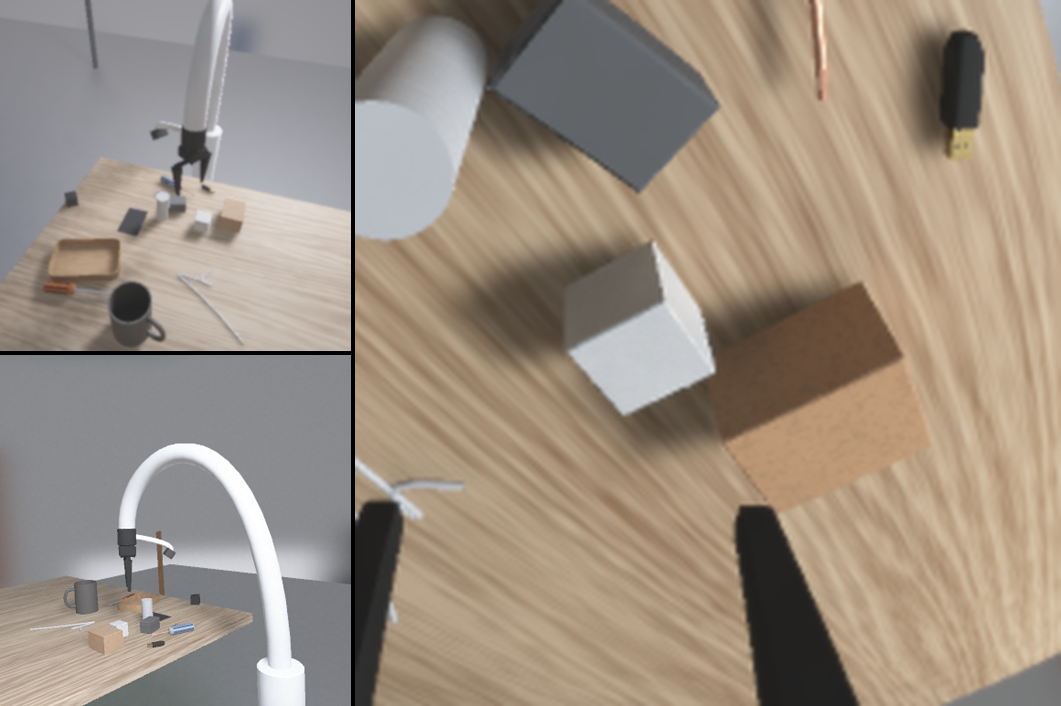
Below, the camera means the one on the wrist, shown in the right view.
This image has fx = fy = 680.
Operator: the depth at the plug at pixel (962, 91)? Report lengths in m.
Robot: Approximately 0.199 meters
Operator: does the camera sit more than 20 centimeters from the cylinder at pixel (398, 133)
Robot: No
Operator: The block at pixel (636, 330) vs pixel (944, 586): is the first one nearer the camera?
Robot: Yes
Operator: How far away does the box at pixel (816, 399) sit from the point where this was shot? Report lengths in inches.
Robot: Approximately 9.1 inches
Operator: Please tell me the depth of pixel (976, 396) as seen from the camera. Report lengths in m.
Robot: Approximately 0.317 meters
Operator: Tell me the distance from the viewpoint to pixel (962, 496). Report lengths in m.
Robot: Approximately 0.375 meters
